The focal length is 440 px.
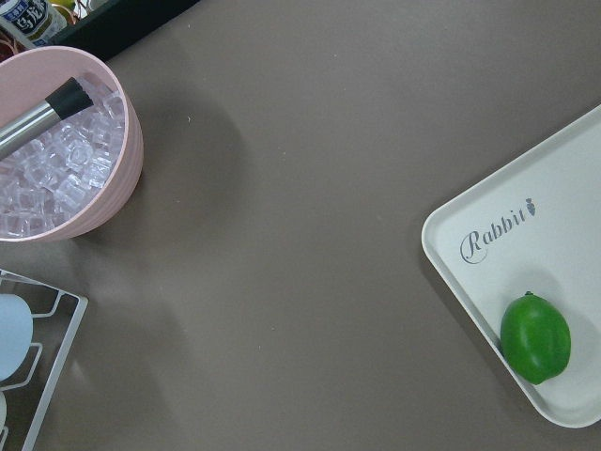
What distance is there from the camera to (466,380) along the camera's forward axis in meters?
0.395

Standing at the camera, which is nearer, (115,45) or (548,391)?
(548,391)

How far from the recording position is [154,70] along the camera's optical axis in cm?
52.3

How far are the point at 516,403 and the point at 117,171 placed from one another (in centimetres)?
40.9

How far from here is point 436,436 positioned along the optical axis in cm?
38.8

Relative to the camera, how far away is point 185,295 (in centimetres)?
45.3

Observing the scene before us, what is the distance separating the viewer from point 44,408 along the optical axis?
0.444 metres

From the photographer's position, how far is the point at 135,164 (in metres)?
0.426

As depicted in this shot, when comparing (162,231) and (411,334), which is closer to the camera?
(411,334)

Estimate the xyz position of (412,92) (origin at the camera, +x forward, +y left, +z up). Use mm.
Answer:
(468, -120, 145)

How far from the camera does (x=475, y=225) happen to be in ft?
1.392

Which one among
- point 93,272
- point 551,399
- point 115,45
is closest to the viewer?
point 551,399

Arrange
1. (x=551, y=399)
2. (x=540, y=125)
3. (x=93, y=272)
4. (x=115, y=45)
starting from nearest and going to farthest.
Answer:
1. (x=551, y=399)
2. (x=540, y=125)
3. (x=93, y=272)
4. (x=115, y=45)

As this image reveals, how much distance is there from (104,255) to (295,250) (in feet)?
0.691

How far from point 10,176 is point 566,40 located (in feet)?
1.958

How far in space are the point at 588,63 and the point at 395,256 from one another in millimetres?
283

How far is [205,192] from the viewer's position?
0.477 metres

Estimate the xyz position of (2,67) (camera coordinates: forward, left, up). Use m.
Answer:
(0.419, 0.288, 0.156)

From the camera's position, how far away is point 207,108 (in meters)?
0.501

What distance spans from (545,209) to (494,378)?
16.6cm

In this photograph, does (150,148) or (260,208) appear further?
(150,148)

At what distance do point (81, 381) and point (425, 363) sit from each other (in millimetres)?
345

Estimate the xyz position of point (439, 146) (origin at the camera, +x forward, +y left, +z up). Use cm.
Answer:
(45.0, -14.3, 8.4)
